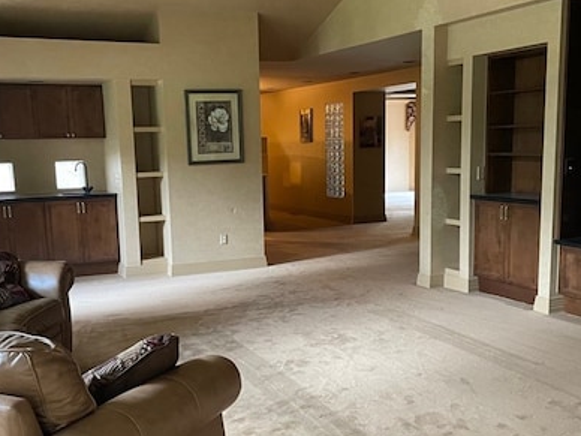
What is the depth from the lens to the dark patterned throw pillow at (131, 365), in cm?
220.7
